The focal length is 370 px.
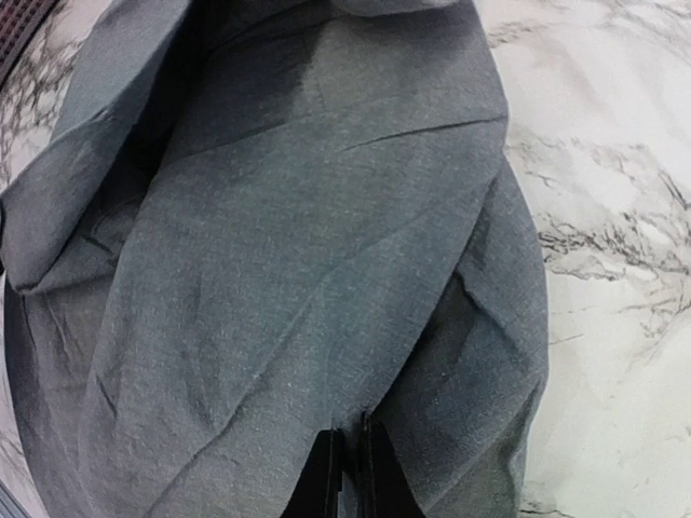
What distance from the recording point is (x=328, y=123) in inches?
5.62

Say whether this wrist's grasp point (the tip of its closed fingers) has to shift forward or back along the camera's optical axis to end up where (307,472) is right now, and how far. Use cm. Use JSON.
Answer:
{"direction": "back", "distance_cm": 2.3}

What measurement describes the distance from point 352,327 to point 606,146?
0.423ft

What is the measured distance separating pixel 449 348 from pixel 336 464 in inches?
2.49

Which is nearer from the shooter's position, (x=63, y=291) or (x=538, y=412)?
(x=538, y=412)

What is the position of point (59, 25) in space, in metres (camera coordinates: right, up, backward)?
(-0.280, 0.233, -0.252)

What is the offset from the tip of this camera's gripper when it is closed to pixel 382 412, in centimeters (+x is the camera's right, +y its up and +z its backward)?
(1.6, -0.5, -3.3)

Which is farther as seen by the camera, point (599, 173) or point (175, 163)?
point (175, 163)

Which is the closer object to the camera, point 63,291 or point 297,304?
point 297,304

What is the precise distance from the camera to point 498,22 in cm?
14.1

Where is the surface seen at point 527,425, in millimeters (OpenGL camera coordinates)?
(73, -64, -119)

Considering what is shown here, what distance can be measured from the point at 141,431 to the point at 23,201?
0.378ft

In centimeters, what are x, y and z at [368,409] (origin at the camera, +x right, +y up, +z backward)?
(1.1, -5.4, -12.3)

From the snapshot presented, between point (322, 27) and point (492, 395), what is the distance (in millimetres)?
172

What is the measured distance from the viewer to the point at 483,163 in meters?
0.13

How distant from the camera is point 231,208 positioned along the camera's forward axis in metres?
0.14

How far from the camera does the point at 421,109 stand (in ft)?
0.44

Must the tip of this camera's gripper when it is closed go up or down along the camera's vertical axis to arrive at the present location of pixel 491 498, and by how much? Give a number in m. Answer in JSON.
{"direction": "down", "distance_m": 0.043}

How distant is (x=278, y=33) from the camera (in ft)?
0.52

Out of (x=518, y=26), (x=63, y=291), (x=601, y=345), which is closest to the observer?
(x=601, y=345)

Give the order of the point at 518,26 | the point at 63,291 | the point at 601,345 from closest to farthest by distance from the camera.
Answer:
the point at 601,345 < the point at 518,26 < the point at 63,291

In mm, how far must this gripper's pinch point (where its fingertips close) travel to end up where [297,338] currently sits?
47

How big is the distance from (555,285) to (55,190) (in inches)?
7.96

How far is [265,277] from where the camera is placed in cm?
13.9

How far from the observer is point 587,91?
0.13 meters

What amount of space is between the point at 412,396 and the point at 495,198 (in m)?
0.08

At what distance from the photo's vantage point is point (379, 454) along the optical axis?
7.6 centimetres
